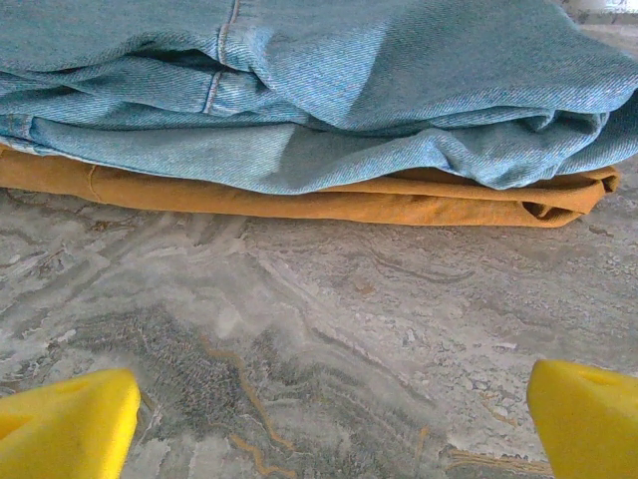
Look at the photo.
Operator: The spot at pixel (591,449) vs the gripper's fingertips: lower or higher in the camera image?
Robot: Lower
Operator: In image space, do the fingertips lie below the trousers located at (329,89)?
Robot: Yes
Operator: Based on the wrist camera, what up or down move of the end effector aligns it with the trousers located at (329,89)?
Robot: 2.2 in up
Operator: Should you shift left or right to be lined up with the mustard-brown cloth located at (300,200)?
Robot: Left
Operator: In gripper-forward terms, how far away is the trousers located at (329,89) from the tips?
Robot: Approx. 4.9 in
